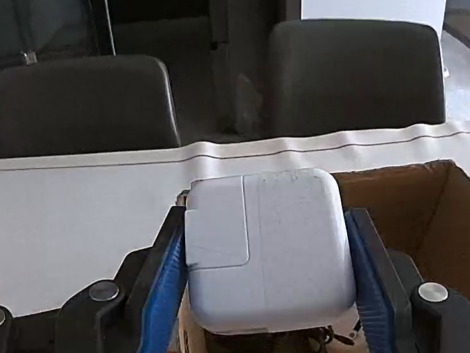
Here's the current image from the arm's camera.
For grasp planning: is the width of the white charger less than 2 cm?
no
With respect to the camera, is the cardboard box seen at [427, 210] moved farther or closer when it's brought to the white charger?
closer
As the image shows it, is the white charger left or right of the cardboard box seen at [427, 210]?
left
